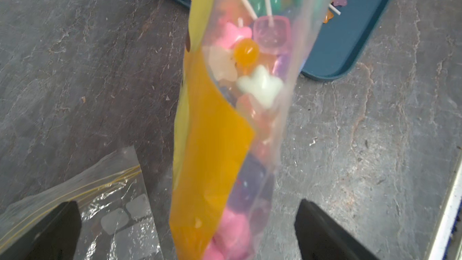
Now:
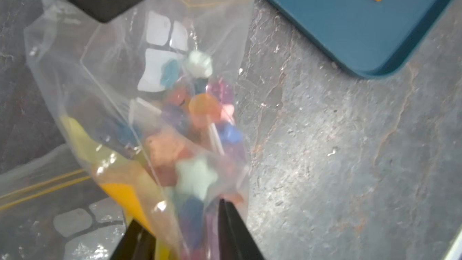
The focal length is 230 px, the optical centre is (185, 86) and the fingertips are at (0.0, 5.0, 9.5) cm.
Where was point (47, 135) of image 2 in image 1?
[93, 159]
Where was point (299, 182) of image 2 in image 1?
[289, 170]
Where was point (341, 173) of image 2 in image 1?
[324, 158]
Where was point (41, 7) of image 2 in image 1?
[86, 73]
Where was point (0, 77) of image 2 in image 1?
[61, 123]
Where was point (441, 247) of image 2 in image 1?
[432, 212]
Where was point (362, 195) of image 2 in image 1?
[346, 174]
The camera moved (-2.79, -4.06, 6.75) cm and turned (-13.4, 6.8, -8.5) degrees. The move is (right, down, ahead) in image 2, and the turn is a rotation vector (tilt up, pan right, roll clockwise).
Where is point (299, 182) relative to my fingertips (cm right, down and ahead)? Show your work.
Match in image 1: (289, 170)
Lens distortion: small
With the camera's turn undone = (289, 170) rotated by (13.4, -6.8, 8.5) degrees = (244, 122)
Shift in y = 122 − 182 = -60 px
Pixels from centre = 122 − 86 = 36 px
Depth = (focal length × move down − pixels from centre × move ahead) / shift = (230 × (-4.06) − 36 × 6.75) / (-60) = (-933.8 − 243) / (-60) = -1176.8 / (-60) = 19.6 cm
Right of the camera ≈ 9.7 cm
Down from the camera ≈ 7.7 cm
From the fingertips = (right, down, depth) − fingertips = (9.7, 7.7, 19.6) − (0.0, 5.0, 9.5) = (9.7, 2.7, 10.1) cm
Between the fingers? no
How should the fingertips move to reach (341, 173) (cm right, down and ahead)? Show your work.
Match in image 1: (324, 158)
Lens distortion: small
With the camera's turn undone = (324, 158) rotated by (13.4, -6.8, 8.5) degrees = (276, 115)
Shift in x = 276 − 341 = -65 px
Pixels from centre = 276 − 185 = 91 px
Depth = (focal length × move right − pixels from centre × move ahead) / shift = (230 × (-2.79) − 91 × 6.75) / (-65) = (-641.7 − 614.25) / (-65) = -1255.95 / (-65) = 19.3 cm
Right of the camera ≈ 13.0 cm
Down from the camera ≈ 6.9 cm
From the fingertips = (right, down, depth) − fingertips = (13.0, 6.9, 19.3) − (0.0, 5.0, 9.5) = (13.0, 1.9, 9.8) cm
Between the fingers? no
